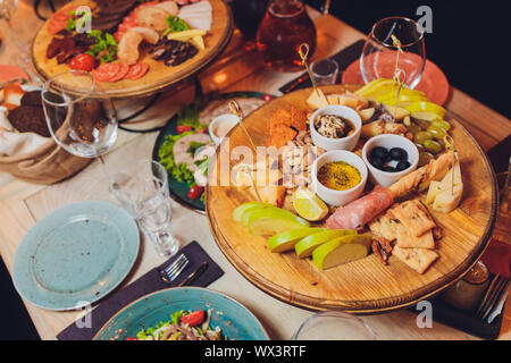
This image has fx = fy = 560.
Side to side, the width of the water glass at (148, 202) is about 64 mm.
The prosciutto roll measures 28 mm across.
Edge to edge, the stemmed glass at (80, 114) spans 94 mm.
